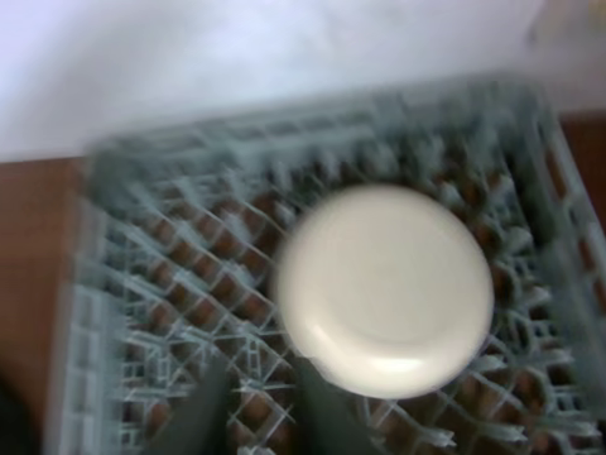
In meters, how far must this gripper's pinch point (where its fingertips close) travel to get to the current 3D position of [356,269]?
0.270

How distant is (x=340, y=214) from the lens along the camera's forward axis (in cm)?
37.8

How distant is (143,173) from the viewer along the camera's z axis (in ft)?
1.617

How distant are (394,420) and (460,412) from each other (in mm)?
62

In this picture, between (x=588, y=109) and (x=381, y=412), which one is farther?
(x=588, y=109)

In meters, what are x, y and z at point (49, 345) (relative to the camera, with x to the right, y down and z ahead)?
(-0.296, 0.138, 0.449)

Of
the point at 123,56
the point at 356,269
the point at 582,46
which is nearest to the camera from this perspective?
the point at 356,269

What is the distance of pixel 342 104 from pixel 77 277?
0.325 m

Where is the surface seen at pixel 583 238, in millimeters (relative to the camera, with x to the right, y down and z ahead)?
(247, 9, 386)

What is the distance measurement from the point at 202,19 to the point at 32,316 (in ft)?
1.286

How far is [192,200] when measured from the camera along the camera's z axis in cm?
49.0

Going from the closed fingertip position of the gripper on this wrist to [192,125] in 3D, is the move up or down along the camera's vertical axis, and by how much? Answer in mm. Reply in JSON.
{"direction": "up", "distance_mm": 146}

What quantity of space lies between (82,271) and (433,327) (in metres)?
0.334

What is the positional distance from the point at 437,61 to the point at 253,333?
0.347 meters

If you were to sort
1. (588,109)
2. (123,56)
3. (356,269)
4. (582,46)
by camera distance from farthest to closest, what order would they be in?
1. (588,109)
2. (582,46)
3. (123,56)
4. (356,269)

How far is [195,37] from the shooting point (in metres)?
0.388

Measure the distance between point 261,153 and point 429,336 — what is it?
27.1 centimetres

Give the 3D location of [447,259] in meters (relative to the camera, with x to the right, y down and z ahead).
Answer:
(0.122, 0.027, 0.362)

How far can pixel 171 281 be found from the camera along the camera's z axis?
1.508ft

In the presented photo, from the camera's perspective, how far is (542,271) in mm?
442

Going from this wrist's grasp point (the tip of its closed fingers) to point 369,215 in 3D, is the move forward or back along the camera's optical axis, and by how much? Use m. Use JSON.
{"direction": "forward", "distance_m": 0.281}

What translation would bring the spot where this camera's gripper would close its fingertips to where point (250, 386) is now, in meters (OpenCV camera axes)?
(-0.045, 0.129, 0.324)

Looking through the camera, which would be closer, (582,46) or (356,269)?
(356,269)

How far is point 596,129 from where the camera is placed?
1.707 feet

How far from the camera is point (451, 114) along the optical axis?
1.541 feet

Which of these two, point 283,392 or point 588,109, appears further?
point 588,109

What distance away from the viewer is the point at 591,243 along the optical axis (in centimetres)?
37.6
